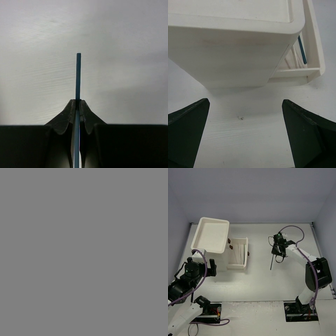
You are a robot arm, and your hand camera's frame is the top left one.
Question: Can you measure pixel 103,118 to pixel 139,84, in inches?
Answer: 3.1

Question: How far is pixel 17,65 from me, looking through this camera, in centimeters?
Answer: 23.5

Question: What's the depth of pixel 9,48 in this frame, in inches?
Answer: 9.0

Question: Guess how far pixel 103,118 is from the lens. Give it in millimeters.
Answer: 235

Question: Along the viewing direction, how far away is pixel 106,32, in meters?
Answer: 0.200

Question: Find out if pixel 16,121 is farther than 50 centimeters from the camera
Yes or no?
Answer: no

